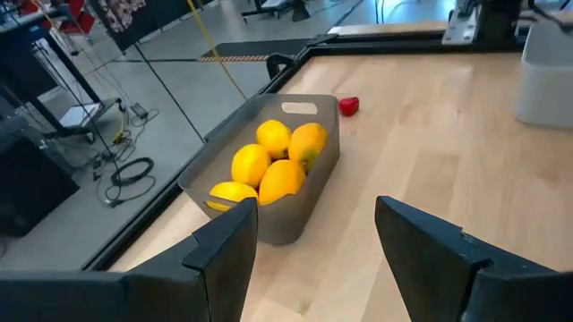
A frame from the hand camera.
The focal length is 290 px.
Query: Which side of the gripper jaws is the yellow lemon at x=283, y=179 on in the image, right or left?
Result: left
Query: Can you tell me which way the gripper should slide sideways to avoid the dark grey translucent basket at x=285, y=215?
Result: right
Query: Would the fingertips stop short of the yellow lemon with the gripper advancing 41 centimeters? Write 1 for yes and 0 for no.
Result: 0
